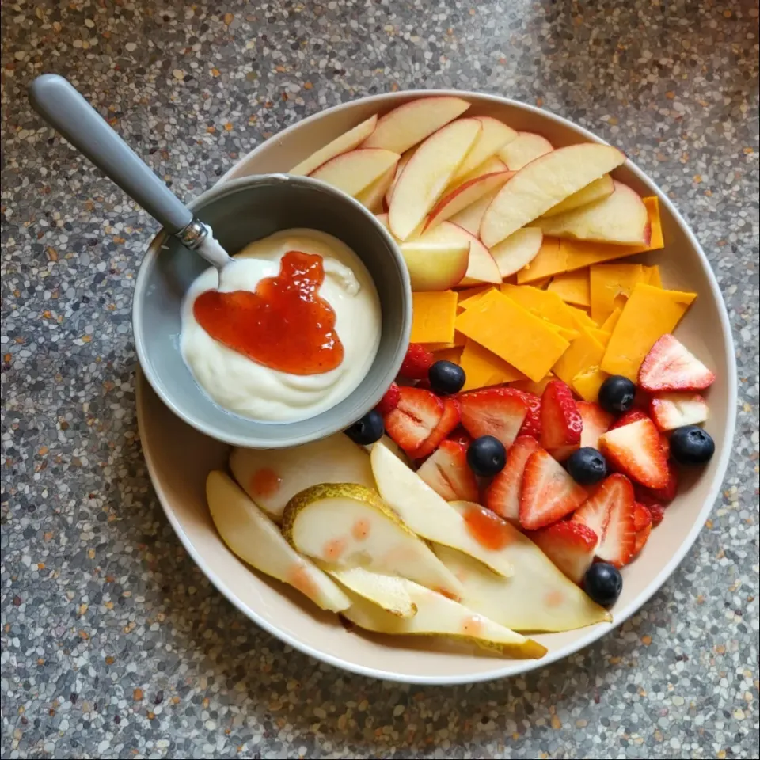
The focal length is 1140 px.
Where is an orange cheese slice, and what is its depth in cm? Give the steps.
Pixel: (512, 334)
Edge pixels: (469, 308), (556, 359)
Apparent size = √((556 − 469)² + (359 − 308)²) = 101 px
Real size ≈ 4.4 cm
Depth = focal length × real size ÷ apparent size = 1140 × 4.4 ÷ 101 = 49.7 cm
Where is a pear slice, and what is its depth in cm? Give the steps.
Pixel: (442, 622)
Edge pixels: (351, 603), (545, 647)
Apparent size = √((545 − 351)² + (647 − 603)²) = 199 px
Real size ≈ 8.3 cm
Depth = focal length × real size ÷ apparent size = 1140 × 8.3 ÷ 199 = 47.5 cm
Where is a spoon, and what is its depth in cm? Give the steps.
Pixel: (121, 164)
Edge pixels: (34, 80), (226, 265)
Apparent size = √((226 − 34)² + (265 − 80)²) = 267 px
Real size ≈ 10.0 cm
Depth = focal length × real size ÷ apparent size = 1140 × 10.0 ÷ 267 = 42.7 cm
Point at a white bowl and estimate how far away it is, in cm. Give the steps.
Pixel: (408, 651)
Edge pixels: (227, 594), (707, 262)
Apparent size = √((707 − 227)² + (594 − 262)²) = 584 px
Real size ≈ 25.2 cm
Depth = focal length × real size ÷ apparent size = 1140 × 25.2 ÷ 584 = 49.2 cm
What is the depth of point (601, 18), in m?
0.54
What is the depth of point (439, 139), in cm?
50.1
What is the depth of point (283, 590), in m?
0.50
